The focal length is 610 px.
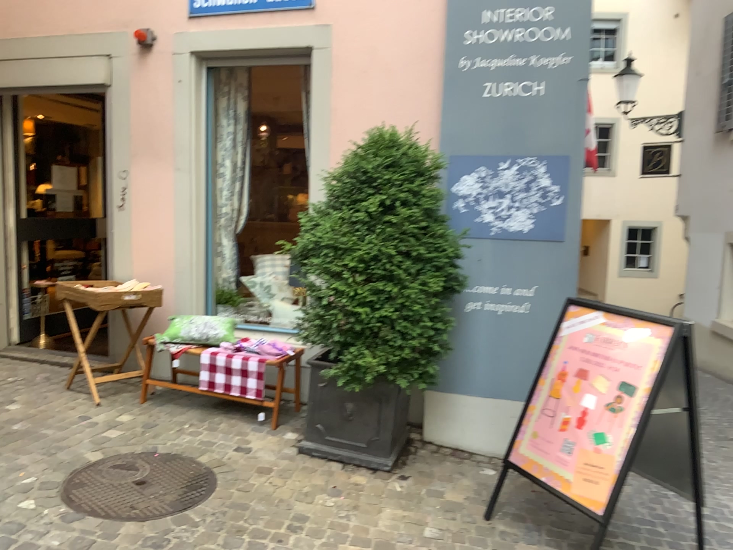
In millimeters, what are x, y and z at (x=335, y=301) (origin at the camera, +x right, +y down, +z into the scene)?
(-130, 130, 3119)

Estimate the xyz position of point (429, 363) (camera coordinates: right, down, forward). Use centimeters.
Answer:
(37, 47, 327)

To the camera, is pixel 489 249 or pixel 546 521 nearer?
pixel 546 521

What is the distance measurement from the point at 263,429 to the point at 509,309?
168 centimetres

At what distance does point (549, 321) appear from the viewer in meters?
3.65

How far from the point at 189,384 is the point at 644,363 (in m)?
2.91

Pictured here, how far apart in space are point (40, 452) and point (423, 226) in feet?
7.29

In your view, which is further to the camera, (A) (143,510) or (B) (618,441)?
(A) (143,510)

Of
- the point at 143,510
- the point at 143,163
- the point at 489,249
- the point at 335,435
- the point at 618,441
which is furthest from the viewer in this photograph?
the point at 143,163

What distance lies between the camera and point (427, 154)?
3.18 metres

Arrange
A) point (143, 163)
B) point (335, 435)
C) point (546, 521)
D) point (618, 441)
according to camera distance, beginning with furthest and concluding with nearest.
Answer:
1. point (143, 163)
2. point (335, 435)
3. point (546, 521)
4. point (618, 441)

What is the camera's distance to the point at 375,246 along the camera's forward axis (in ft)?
9.82

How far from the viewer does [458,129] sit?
3.75 metres

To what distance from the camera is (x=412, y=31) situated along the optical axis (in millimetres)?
3863

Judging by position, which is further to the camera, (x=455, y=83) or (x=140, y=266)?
(x=140, y=266)

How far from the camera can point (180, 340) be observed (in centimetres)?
405

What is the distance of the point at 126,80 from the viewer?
4602 mm

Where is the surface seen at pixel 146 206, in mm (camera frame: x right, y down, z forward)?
(-1618, -520, 4613)

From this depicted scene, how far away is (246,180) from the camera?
475 cm

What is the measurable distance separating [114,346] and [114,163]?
1.46 meters

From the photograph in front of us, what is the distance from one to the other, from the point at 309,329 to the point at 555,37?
2.21 m

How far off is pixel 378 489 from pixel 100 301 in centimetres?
215

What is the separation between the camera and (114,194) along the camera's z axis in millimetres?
4969
